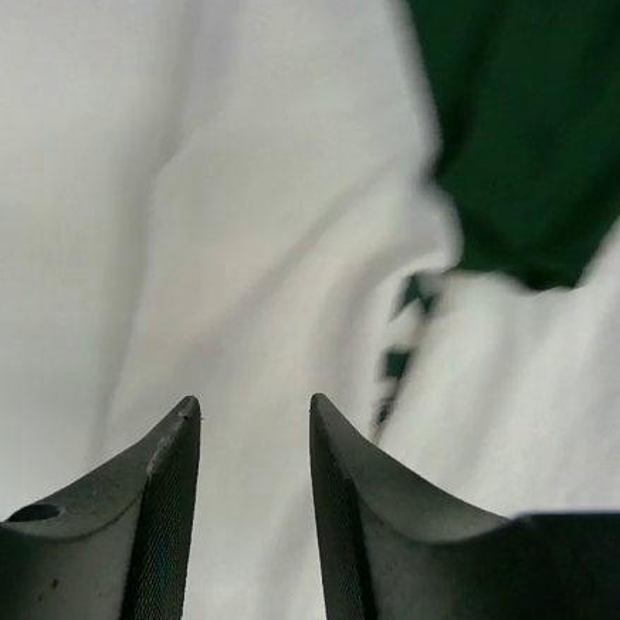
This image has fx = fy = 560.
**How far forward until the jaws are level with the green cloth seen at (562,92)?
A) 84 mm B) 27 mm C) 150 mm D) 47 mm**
C)

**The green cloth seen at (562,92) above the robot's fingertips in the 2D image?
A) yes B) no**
A)

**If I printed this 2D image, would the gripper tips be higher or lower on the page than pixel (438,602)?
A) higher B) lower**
A)

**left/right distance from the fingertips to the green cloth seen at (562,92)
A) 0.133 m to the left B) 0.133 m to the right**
B)

